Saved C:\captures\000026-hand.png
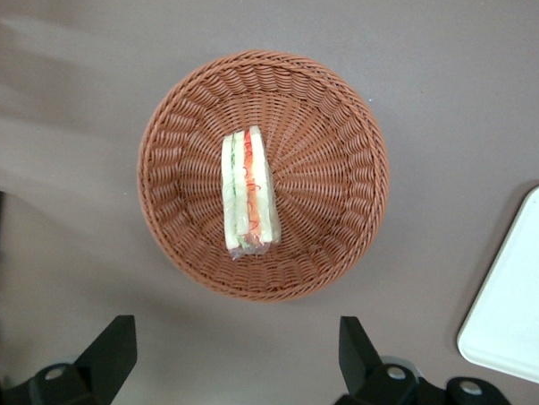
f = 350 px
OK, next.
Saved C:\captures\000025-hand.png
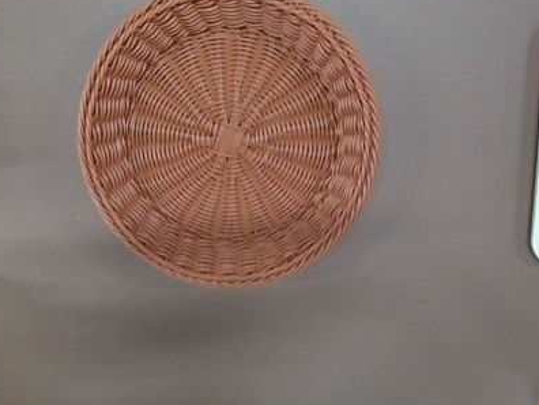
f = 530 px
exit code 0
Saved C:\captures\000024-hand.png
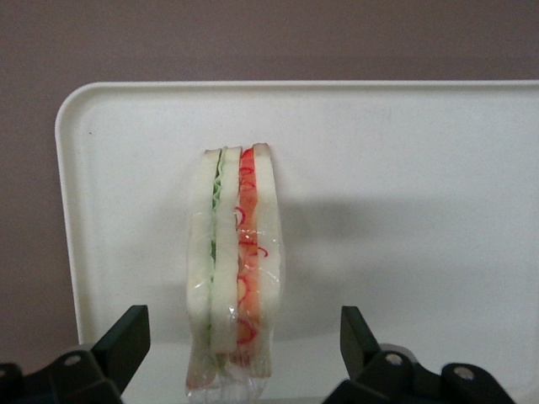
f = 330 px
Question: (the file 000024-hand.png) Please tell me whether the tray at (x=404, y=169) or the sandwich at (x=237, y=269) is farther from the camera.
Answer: tray

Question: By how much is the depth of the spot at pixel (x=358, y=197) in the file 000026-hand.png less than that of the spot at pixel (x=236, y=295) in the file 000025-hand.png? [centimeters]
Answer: 18

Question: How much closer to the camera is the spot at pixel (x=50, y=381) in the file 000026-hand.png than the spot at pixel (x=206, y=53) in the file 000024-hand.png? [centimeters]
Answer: 13

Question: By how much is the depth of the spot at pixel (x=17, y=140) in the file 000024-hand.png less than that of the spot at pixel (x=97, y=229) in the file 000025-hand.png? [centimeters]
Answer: 36

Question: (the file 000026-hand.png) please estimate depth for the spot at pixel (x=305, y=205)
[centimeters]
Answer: 45

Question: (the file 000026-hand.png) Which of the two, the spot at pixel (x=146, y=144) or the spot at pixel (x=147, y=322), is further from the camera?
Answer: spot at pixel (x=147, y=322)

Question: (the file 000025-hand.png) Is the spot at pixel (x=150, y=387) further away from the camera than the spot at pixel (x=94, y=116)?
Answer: yep

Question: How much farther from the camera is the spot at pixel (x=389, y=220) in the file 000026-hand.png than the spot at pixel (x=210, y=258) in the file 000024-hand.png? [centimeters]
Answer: 29

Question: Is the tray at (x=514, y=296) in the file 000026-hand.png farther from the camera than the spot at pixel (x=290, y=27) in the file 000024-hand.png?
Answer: yep

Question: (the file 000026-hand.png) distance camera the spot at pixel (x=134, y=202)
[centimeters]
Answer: 47

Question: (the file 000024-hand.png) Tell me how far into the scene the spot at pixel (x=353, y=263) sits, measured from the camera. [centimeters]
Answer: 25

